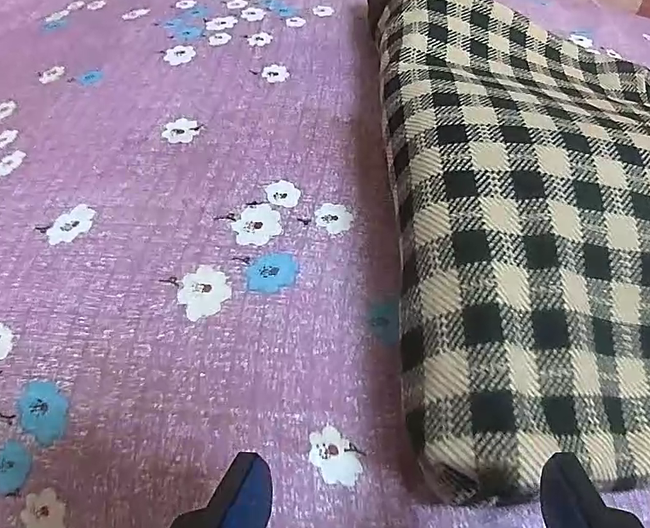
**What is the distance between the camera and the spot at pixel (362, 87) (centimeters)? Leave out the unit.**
33.7

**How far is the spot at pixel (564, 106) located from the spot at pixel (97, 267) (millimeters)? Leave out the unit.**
237

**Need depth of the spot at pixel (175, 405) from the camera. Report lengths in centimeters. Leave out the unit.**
18.6

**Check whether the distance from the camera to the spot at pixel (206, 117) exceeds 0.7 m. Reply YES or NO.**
NO

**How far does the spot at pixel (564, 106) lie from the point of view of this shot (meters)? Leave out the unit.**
0.234

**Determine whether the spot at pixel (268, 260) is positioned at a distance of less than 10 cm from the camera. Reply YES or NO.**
NO

